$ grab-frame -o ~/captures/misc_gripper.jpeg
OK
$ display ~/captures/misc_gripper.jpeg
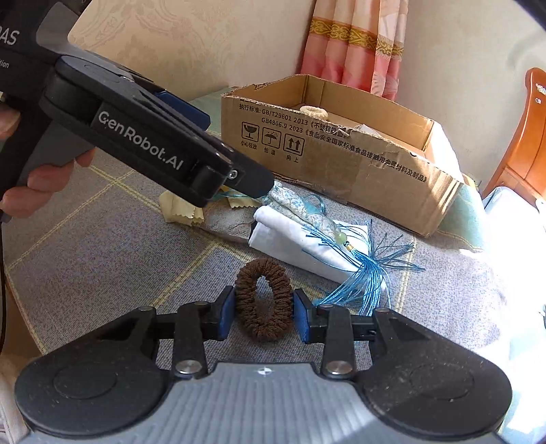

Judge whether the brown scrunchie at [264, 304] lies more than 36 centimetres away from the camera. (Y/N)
N.
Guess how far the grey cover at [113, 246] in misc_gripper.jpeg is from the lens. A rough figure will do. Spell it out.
Eighteen centimetres.
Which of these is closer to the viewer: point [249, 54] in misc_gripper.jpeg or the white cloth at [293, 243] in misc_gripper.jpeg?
The white cloth at [293, 243] in misc_gripper.jpeg.
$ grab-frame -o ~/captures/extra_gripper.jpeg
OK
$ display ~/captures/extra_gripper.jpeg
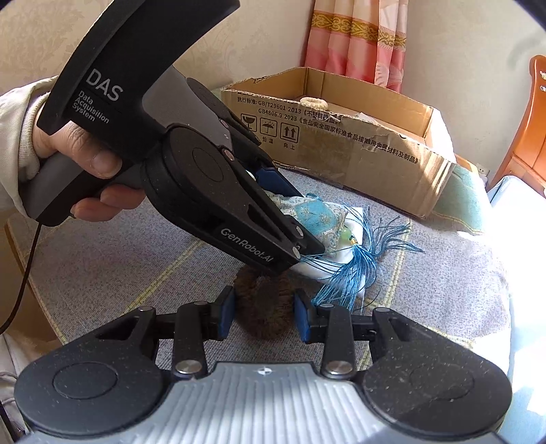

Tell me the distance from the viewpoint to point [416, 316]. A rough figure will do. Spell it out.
Sixteen centimetres.
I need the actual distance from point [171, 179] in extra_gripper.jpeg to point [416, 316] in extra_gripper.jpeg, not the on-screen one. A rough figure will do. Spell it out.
Nineteen centimetres.
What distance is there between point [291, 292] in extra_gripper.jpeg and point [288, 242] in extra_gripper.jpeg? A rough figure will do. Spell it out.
Four centimetres.
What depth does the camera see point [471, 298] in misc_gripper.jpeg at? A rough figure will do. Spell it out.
Eighteen centimetres.
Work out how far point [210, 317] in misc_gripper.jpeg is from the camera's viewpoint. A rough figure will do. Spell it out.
Ten centimetres.
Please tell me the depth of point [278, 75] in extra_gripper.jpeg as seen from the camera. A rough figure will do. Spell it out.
Thirty-three centimetres.
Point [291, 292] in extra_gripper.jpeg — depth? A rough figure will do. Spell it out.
Fourteen centimetres.
